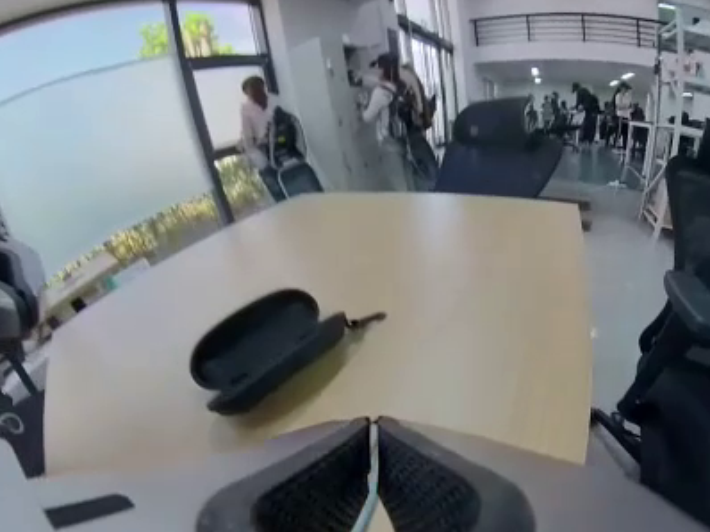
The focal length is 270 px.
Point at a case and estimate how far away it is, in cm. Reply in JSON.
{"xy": [270, 345], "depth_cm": 30.0}
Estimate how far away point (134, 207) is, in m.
1.631
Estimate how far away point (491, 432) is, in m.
0.191
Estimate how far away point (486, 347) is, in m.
0.267
